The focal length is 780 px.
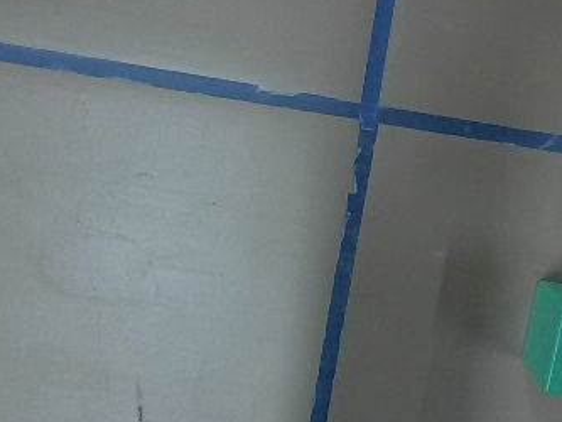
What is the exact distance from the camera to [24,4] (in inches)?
17.14

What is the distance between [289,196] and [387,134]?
0.066 metres

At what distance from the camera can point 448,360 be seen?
18.17 inches

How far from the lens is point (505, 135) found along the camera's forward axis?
43.4 cm

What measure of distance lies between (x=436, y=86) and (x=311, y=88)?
70 mm

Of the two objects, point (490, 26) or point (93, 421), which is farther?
point (93, 421)

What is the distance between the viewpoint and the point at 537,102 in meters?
0.430

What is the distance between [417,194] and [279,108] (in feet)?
0.304

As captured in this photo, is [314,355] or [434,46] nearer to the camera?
[434,46]

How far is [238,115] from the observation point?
1.446 ft

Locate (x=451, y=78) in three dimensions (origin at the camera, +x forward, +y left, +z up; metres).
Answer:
(0.430, -0.096, 0.074)

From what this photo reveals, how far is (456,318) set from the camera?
456mm

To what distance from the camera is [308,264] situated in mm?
455

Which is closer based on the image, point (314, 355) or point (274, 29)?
point (274, 29)

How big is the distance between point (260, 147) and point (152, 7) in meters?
0.096

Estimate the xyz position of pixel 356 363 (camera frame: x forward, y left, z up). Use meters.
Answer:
(0.465, -0.045, -0.090)

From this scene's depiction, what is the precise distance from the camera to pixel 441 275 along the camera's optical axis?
45.2 cm

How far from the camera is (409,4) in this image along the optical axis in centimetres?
42.3

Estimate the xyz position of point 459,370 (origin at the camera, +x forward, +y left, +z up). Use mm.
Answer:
(462, -106, -95)

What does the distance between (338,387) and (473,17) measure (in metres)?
0.228

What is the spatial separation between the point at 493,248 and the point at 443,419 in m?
0.108
